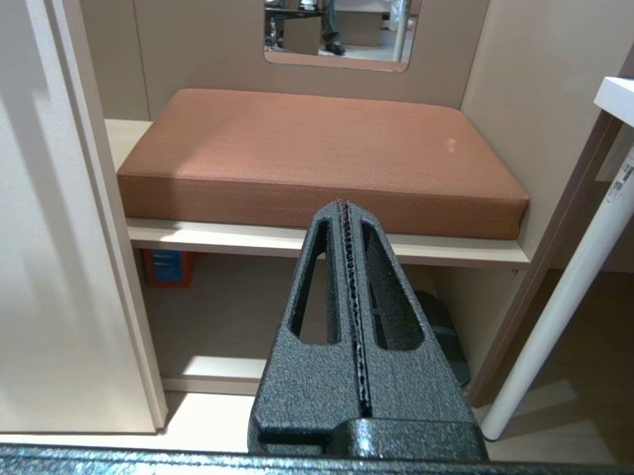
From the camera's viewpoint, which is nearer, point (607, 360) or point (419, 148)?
point (419, 148)

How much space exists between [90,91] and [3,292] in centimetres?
34.9

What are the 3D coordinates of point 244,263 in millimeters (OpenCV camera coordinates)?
(-204, 73, 1194)

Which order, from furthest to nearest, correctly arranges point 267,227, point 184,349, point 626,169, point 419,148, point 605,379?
point 605,379 > point 184,349 > point 419,148 > point 267,227 > point 626,169

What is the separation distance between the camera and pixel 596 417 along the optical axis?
1008 mm

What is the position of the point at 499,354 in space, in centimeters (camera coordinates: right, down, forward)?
(36.3, 23.4, 86.1)

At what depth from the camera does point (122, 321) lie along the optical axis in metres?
0.67

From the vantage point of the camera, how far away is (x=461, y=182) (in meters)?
0.74

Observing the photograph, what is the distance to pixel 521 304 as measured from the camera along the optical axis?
2.553 feet

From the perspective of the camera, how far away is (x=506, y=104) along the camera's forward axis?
2.774 ft

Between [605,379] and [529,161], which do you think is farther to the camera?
[605,379]

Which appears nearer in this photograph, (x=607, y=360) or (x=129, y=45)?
(x=129, y=45)

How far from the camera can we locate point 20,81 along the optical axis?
44.6cm

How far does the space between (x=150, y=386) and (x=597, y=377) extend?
3.499 feet

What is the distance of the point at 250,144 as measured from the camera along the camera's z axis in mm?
791

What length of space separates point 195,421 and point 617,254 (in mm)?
1382

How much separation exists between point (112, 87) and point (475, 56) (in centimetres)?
87.9

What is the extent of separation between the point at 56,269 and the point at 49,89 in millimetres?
265

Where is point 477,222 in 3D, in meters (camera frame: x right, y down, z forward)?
(0.275, -0.026, 0.745)

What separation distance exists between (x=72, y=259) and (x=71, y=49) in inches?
11.30

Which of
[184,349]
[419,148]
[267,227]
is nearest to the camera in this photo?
[267,227]

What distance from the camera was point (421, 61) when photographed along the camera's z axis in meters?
1.03

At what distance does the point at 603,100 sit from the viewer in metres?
0.55
